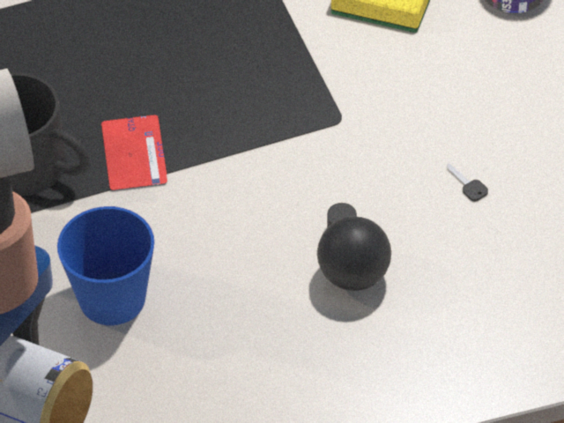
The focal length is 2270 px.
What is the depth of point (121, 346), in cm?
200.5
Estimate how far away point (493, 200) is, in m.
2.104
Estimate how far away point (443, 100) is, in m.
2.184
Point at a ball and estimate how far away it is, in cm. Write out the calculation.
Location: (353, 253)
Edge pixels: (354, 216), (354, 290)
Apparent size = 290 - 216 = 74 px
Actual size ≈ 6.6 cm
Depth = focal length * actual size / apparent size = 2270 * 6.6 / 74 = 202.5 cm
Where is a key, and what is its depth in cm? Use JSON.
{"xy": [470, 186], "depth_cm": 211.1}
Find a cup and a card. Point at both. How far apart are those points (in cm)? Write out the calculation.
Cup: pixel (107, 263), depth ≈ 204.4 cm
Card: pixel (134, 152), depth ≈ 214.4 cm
Offset in the image plane ≈ 10.3 cm
Depth offset = 214.4 - 204.4 = 10.0 cm
Straight-line distance = sqrt(offset in the image plane^2 + depth offset^2) = sqrt(10.3^2 + 10.0^2) = 14.4 cm
